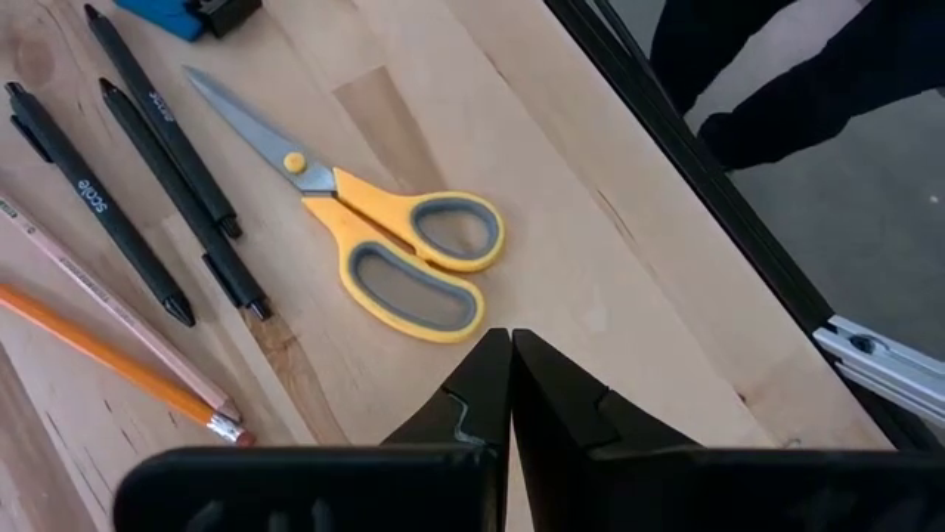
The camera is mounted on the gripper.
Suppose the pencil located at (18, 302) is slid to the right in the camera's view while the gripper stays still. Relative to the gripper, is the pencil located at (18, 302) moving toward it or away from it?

Toward it.

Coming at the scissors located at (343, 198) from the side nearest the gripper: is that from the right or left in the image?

Right.

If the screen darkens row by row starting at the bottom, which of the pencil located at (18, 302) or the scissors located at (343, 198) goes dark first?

The pencil.

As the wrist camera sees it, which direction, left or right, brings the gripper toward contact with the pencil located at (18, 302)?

Left.

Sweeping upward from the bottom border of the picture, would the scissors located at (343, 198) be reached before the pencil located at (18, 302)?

No.

